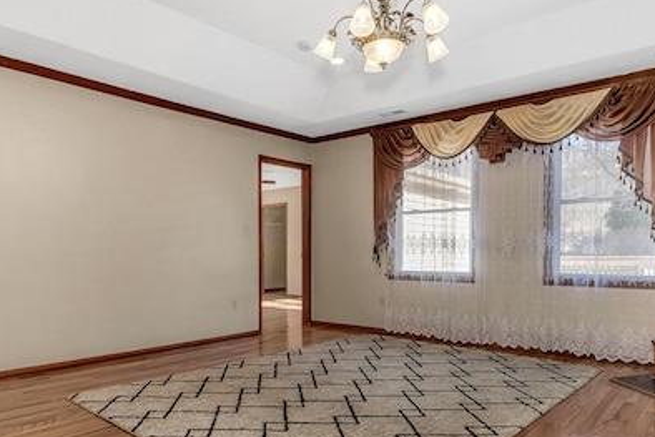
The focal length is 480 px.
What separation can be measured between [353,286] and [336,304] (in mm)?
371

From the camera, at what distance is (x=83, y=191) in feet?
14.2

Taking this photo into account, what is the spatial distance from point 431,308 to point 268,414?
3.03m

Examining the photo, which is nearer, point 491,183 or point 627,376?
point 627,376

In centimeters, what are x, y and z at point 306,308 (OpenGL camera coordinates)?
(-30, -127, -667)

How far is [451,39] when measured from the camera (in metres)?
4.56

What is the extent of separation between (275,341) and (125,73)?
122 inches

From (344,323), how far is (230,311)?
62.4 inches

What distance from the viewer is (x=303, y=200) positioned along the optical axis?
6799 mm

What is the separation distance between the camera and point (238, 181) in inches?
229

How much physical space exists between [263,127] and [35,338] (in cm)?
347

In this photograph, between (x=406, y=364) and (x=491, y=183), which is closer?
(x=406, y=364)

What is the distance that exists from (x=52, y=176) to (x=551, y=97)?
4605mm

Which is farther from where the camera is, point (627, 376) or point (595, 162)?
point (595, 162)

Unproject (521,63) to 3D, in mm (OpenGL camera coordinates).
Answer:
(1645, 1297, -4415)

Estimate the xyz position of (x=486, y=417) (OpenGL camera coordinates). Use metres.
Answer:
(0.96, -1.22, -2.89)

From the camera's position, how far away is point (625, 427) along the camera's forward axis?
276cm

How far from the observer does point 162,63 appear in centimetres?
428

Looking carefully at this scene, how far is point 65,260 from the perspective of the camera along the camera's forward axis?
4.17 meters

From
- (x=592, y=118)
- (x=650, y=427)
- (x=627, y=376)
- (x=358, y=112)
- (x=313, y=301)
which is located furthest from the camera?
(x=313, y=301)

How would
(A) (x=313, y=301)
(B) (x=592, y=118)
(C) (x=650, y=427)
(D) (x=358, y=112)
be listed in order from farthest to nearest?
(A) (x=313, y=301), (D) (x=358, y=112), (B) (x=592, y=118), (C) (x=650, y=427)

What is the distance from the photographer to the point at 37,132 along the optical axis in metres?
4.08

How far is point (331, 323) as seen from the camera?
6433 mm
